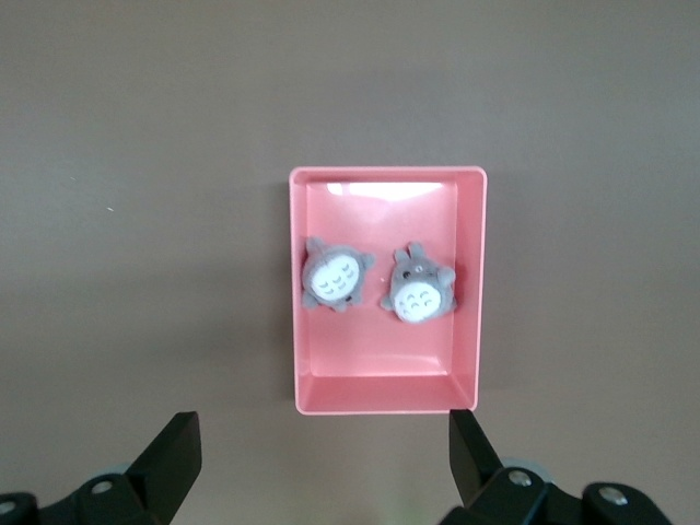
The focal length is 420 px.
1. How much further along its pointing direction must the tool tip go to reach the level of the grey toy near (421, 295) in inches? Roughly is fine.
16
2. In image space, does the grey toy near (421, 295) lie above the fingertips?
yes
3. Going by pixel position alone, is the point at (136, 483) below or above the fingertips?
below
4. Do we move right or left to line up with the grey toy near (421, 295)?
right
